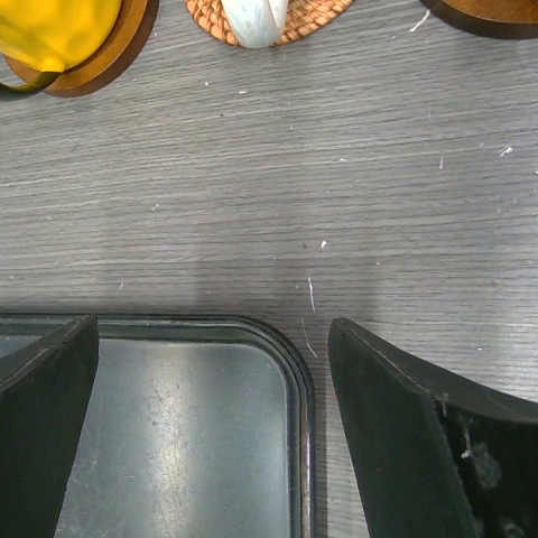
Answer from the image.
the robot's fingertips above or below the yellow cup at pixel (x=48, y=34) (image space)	below
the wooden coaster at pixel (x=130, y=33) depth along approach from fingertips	7 inches
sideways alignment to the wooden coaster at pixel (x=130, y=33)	2 inches left
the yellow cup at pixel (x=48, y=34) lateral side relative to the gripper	left
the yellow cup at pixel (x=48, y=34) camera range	9 inches
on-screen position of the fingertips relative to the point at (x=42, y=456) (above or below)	above
